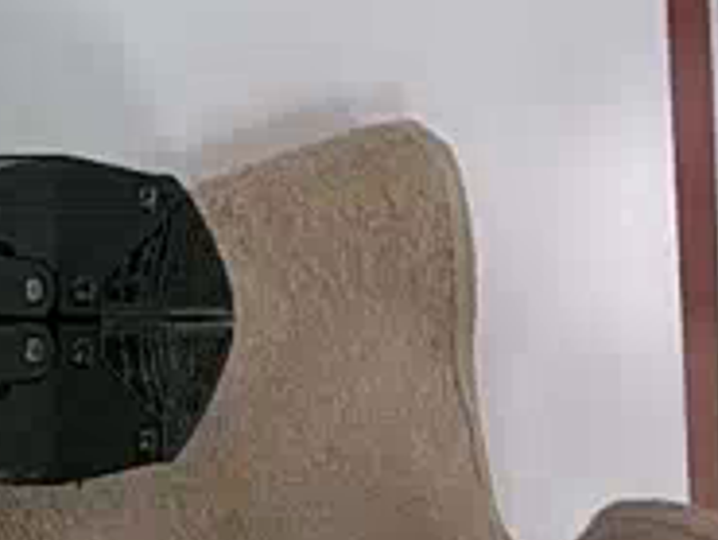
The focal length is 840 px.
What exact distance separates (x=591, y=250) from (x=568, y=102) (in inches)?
2.94

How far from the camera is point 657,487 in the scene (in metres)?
0.49

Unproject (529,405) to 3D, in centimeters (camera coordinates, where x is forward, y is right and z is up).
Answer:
(37.5, 7.8, -6.2)

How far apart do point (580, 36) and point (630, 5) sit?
0.06 meters

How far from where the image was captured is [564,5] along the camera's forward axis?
37.4 centimetres

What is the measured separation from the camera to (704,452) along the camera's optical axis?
2.99m

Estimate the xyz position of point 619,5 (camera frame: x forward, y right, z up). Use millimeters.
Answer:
(409, 129, 132)

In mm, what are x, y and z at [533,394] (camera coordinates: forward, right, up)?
(378, 81, -57)

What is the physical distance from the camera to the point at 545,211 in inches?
14.68

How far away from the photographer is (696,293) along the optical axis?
2817 millimetres

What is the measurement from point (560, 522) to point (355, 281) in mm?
235

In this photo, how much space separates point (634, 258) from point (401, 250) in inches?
9.55

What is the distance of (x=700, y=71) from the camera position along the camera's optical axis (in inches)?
104.09

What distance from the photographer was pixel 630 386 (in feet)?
1.48

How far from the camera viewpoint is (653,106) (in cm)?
44.5

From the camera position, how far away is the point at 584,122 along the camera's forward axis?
0.40 m

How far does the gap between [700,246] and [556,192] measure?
266.7 cm
